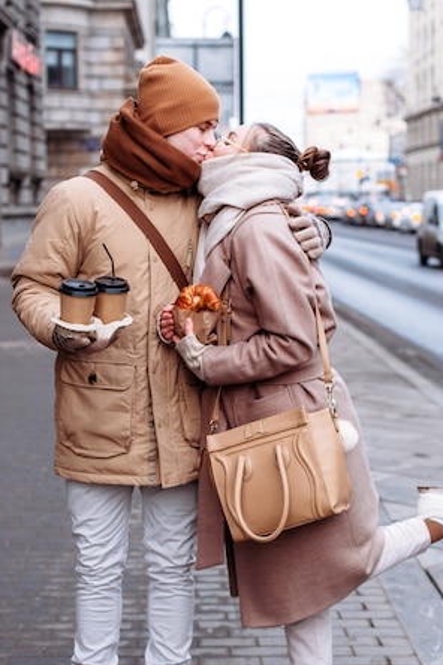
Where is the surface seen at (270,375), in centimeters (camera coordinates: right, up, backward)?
(13, -12, -349)

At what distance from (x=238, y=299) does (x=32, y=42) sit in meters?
31.4

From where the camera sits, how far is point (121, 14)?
4712 centimetres

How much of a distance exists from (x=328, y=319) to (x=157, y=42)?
74.2 feet

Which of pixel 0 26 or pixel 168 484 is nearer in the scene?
pixel 168 484

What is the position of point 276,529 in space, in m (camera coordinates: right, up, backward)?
(0.14, -0.52, -3.40)

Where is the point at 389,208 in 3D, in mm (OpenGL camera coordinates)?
(8682, 6403, -66733)

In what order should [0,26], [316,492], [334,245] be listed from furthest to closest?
[334,245] → [0,26] → [316,492]

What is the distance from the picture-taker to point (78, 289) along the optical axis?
3380mm

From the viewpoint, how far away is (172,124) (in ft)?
12.0

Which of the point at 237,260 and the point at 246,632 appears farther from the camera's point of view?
the point at 246,632

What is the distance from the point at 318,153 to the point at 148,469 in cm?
103

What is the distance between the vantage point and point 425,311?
20.1 metres

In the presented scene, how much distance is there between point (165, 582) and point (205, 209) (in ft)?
3.65

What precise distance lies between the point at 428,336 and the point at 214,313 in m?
13.4

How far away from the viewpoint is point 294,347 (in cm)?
346

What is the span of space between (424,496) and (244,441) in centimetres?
82

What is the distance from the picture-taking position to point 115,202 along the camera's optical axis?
372 cm

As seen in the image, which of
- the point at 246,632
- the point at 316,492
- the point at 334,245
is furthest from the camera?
the point at 334,245

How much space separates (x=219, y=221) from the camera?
3574 mm

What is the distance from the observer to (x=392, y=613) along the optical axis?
198 inches

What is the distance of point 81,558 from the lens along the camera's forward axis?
150 inches

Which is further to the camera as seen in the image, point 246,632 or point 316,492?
point 246,632
